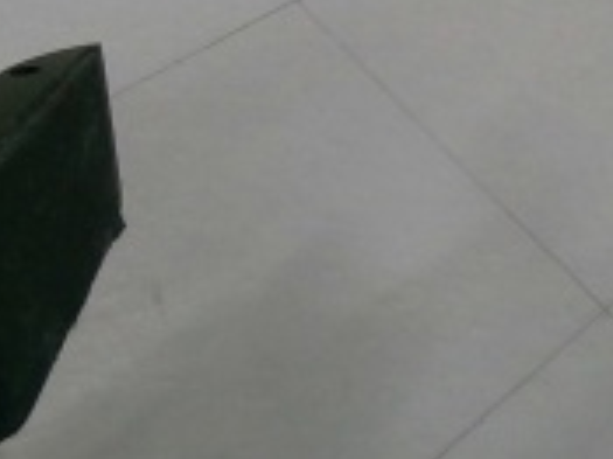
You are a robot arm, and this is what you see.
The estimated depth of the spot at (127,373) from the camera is 129 millimeters.
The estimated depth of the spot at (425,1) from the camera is 168 millimeters.
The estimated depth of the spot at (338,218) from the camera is 142 millimeters.
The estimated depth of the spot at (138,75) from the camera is 158 millimeters.
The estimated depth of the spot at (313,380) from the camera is 129 millimeters.
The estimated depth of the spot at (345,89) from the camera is 156 millimeters.
